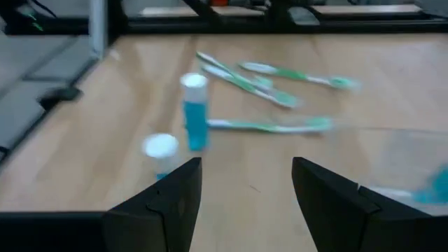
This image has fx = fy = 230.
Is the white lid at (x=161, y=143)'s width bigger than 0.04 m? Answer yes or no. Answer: no
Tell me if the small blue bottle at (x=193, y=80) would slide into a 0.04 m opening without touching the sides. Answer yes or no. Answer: yes
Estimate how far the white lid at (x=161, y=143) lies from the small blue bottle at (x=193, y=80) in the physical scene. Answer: 0.080 m
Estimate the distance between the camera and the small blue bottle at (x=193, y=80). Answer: 0.216 m
